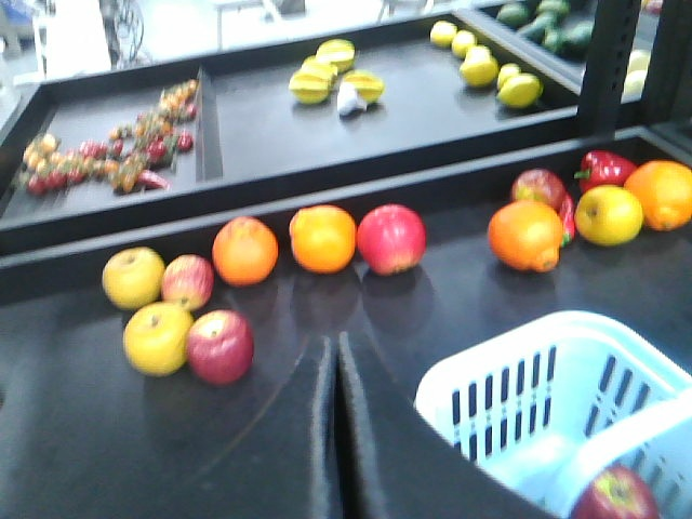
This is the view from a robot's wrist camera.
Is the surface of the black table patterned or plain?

The black table surface is plain, with no pattern.

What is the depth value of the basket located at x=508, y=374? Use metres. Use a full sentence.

Measured from the camera, the basket located at x=508, y=374 is 0.476 m away.

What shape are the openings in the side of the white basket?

They are narrow, elongated slots.

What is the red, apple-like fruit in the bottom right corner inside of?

A white plastic basket

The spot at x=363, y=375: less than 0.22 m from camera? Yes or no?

Yes.

